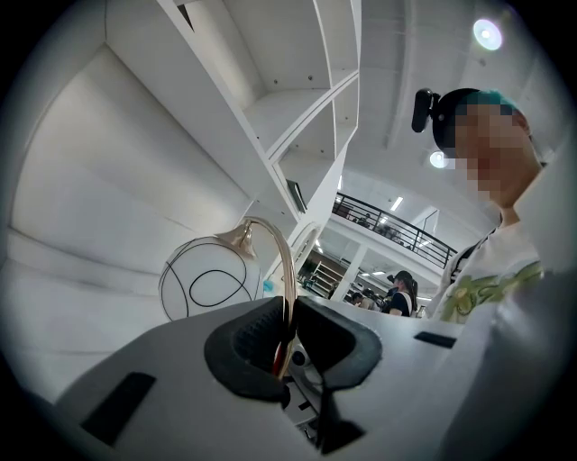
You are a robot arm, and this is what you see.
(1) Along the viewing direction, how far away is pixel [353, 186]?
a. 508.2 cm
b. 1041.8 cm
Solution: a
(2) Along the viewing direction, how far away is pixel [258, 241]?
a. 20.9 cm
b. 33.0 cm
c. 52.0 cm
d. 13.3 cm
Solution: c
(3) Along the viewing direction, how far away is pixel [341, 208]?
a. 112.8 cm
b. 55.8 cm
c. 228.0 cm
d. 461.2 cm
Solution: d
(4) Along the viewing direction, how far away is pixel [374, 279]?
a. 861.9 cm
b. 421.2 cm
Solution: b
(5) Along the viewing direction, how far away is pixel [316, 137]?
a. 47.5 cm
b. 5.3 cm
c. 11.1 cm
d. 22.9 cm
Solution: a
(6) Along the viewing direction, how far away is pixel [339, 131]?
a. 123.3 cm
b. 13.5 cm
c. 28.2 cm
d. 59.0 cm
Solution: d
